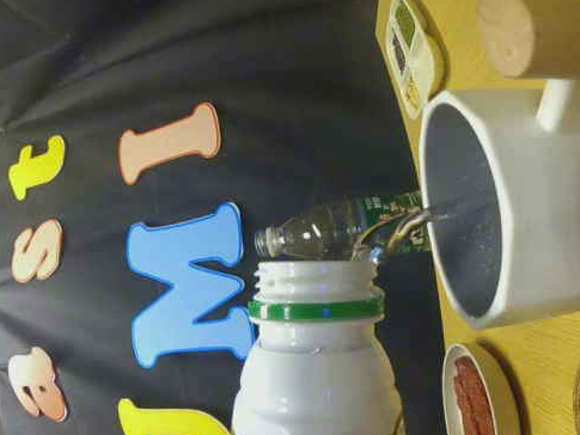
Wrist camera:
I want to know how far the small compartment tray seen at 411,54 is from the camera. A rough figure will do. ~0.44 meters.
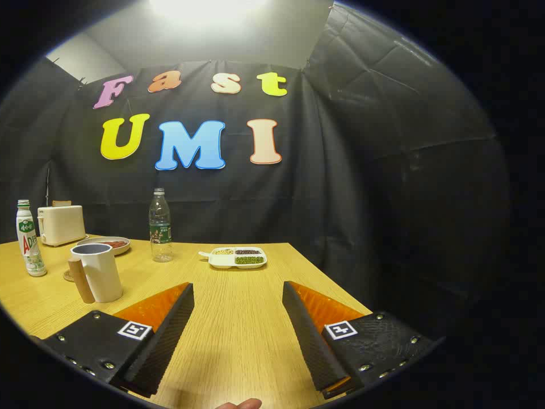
I want to know how far the wooden table seen at 238,341 is from the camera. A rough figure will do. ~0.16 meters.
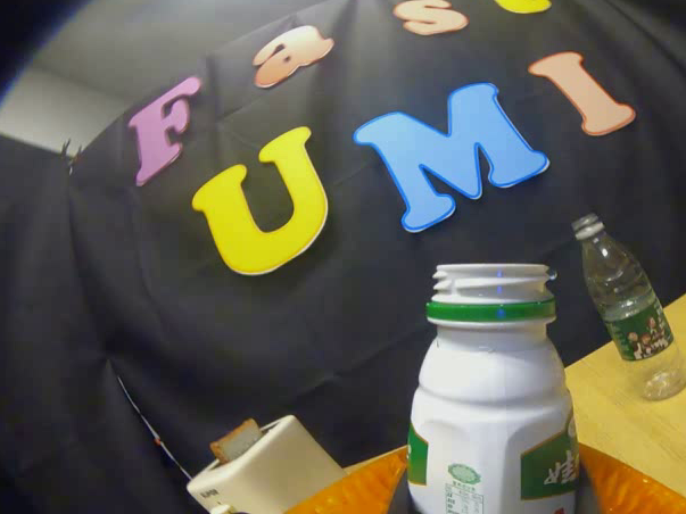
I want to know how far the bottle seen at 494,447 is from the camera. A rough figure will do. ~0.08 meters.
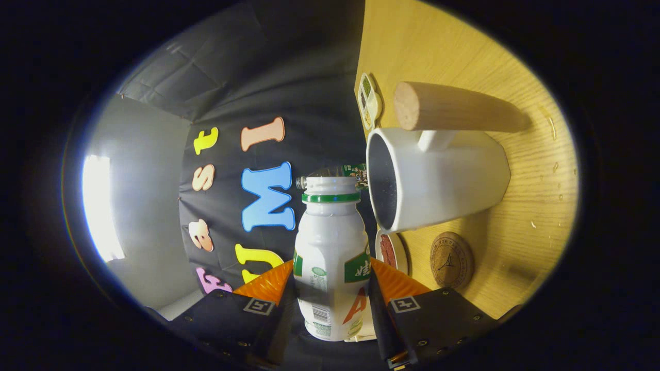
I want to know how far the spot at pixel 364,82 is from the camera. A rough figure will do. ~0.41 meters.
